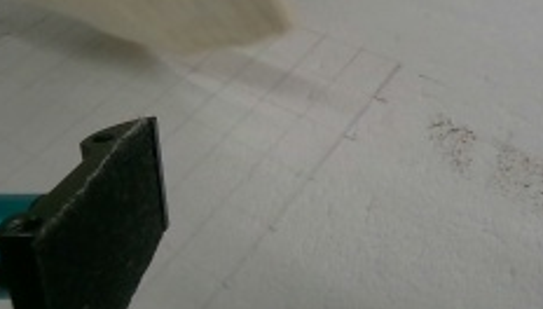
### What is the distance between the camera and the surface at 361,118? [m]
0.198 meters

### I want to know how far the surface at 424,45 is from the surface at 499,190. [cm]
8.1 centimeters

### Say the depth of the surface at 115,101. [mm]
221 millimeters

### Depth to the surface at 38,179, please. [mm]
199 millimeters

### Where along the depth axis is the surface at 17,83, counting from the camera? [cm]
23.8 centimeters

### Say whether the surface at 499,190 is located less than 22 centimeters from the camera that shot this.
yes

